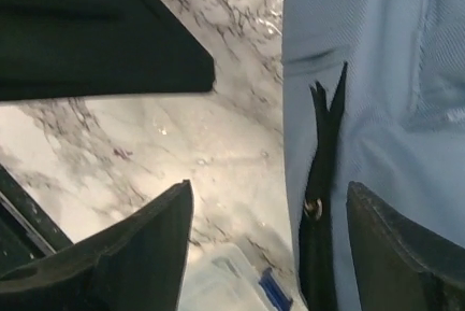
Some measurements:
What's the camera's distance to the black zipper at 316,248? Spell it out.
seventeen centimetres
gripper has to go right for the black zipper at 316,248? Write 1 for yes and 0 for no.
1
